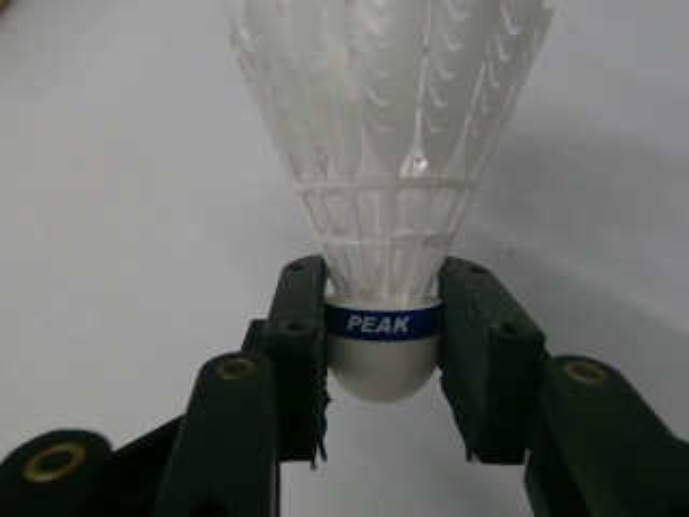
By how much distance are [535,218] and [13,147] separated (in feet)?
0.821

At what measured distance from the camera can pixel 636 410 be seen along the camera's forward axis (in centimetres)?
6.3

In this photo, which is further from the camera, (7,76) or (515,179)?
(7,76)

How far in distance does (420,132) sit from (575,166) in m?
0.101

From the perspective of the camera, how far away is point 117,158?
0.211 meters

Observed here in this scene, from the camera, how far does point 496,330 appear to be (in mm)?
72

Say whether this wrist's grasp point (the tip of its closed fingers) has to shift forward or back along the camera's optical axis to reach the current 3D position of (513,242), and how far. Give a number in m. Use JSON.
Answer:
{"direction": "forward", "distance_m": 0.037}

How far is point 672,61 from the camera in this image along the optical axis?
5.94 inches

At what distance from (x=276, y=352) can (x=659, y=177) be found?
131 mm

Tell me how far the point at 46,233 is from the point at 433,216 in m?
0.204

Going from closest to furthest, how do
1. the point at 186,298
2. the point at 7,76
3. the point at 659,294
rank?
the point at 659,294, the point at 186,298, the point at 7,76

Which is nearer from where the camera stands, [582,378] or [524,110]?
[582,378]

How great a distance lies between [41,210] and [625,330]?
9.51 inches

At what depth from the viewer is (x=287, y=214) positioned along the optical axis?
0.176 metres

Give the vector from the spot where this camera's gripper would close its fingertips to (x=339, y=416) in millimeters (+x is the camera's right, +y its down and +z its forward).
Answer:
(-8, 42, 38)

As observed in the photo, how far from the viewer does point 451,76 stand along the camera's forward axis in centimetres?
6.8

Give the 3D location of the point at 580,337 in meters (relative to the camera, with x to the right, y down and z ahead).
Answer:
(0.068, 0.023, 0.136)

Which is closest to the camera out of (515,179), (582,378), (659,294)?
(582,378)

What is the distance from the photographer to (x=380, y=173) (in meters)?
0.072

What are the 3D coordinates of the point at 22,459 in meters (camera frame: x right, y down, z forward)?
(-0.039, 0.025, 0.055)

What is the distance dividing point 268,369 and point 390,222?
0.030 metres

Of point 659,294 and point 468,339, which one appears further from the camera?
point 659,294

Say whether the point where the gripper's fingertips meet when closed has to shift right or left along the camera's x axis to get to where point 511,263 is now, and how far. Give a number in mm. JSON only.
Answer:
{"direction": "right", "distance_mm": 46}

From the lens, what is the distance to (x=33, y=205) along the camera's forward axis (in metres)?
0.219

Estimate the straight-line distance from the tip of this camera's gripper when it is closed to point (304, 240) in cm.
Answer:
6.4

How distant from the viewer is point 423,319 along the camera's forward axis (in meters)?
0.083

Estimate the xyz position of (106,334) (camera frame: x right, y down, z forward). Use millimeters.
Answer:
(-96, 31, 186)
